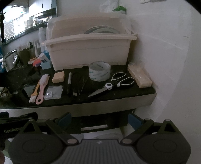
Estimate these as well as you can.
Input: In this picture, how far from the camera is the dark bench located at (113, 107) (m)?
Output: It's 0.305 m away.
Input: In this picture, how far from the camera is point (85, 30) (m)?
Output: Roughly 0.341 m.
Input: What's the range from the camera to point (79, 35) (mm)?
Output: Roughly 301 mm.
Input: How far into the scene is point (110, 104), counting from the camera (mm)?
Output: 292 mm from the camera.
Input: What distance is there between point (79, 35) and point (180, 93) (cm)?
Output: Estimated: 39.0 cm.
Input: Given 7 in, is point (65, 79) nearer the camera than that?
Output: no
